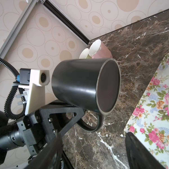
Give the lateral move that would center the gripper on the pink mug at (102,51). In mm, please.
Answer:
42 mm right
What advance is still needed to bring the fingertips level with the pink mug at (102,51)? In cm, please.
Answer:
39 cm
